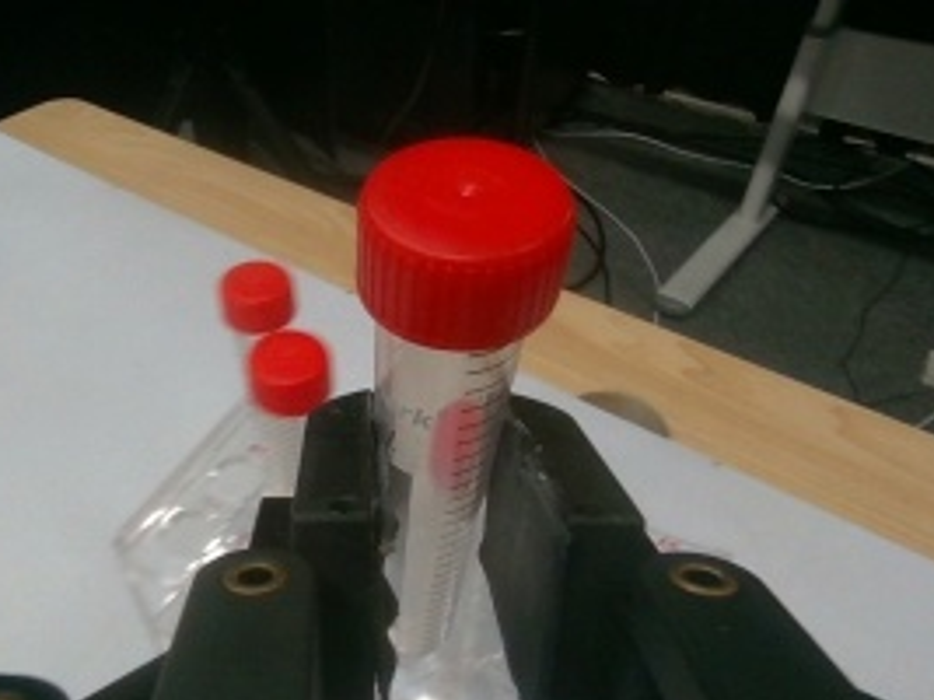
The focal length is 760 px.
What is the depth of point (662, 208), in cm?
163.6
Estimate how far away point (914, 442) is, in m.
0.351
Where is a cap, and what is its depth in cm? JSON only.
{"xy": [467, 201], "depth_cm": 6.2}
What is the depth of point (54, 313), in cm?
40.7
